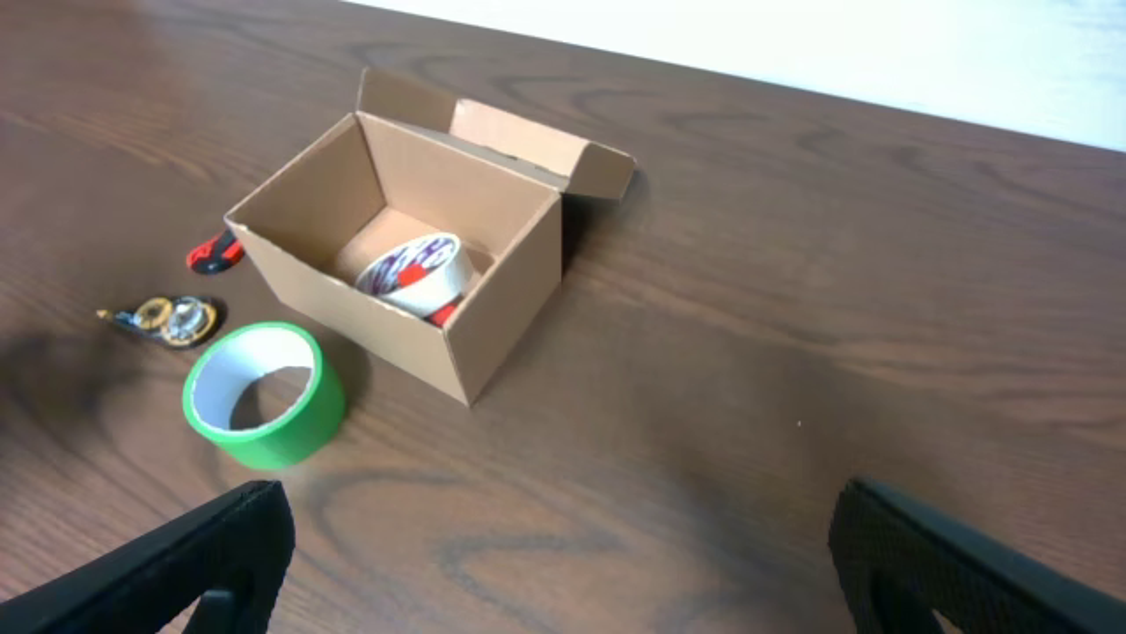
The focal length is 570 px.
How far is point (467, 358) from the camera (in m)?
0.370
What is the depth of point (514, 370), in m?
0.426
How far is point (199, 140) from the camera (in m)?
0.595
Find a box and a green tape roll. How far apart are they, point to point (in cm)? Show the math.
Box: pixel (431, 164), depth ≈ 44.4 cm
Green tape roll: pixel (268, 346), depth ≈ 40.5 cm
Offset in the image plane ≈ 17.6 cm
Depth offset = 44.4 − 40.5 = 3.9 cm
Total distance = √(offset in the image plane² + depth offset²) = √(17.6² + 3.9²) = 18.0 cm
